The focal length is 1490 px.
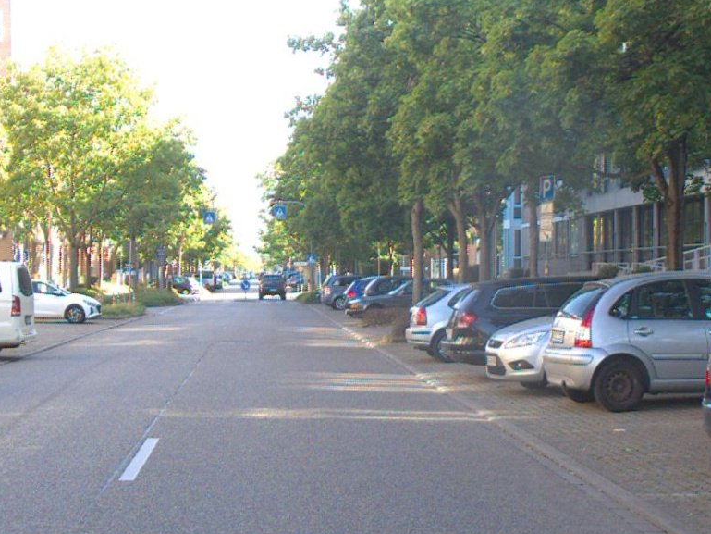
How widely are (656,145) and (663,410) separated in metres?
20.6

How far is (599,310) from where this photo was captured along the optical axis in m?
17.3

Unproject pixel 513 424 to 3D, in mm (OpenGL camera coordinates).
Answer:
(1664, -1579, -15832)

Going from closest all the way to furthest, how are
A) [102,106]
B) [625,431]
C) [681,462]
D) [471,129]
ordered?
1. [681,462]
2. [625,431]
3. [471,129]
4. [102,106]

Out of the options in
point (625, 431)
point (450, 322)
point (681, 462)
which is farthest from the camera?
point (450, 322)

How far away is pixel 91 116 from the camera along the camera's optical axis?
184 feet

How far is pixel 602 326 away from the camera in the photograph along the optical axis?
1723cm

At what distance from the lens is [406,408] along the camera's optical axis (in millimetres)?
17595

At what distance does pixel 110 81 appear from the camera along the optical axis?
57.3m

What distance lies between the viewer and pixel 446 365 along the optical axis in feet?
83.2

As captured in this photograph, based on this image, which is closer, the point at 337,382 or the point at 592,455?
the point at 592,455

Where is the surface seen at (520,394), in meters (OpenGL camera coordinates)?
(2.13, -1.56, -19.29)

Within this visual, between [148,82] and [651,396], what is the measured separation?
4302 cm

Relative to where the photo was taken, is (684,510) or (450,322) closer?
(684,510)

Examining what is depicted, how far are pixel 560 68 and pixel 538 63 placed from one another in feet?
3.48

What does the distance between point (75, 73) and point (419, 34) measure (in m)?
32.3

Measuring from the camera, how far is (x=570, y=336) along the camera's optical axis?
17.6 metres

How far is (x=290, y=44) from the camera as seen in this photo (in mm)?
46938

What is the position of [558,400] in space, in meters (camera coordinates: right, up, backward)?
(2.50, -1.56, -18.42)

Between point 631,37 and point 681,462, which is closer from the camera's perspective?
point 681,462

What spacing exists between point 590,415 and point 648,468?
177 inches

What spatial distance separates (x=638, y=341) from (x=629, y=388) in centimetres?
52

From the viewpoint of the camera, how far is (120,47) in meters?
57.6
